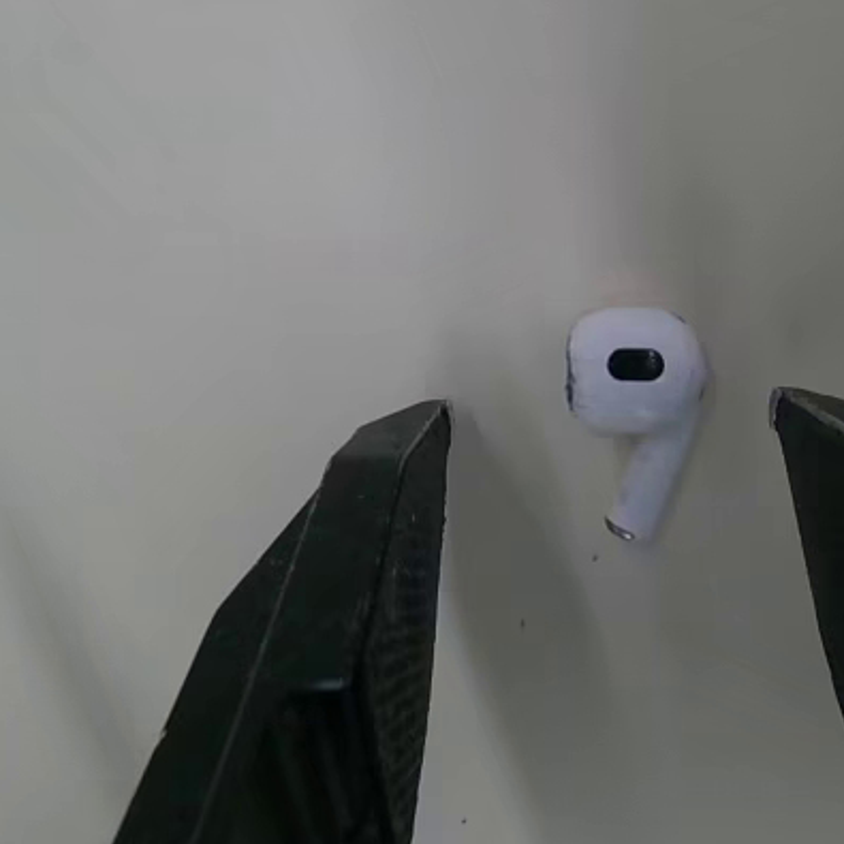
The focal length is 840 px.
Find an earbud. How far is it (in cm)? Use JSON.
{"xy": [637, 366], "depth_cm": 9.8}
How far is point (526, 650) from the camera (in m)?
0.110
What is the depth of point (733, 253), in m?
0.100
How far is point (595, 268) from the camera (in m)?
0.100
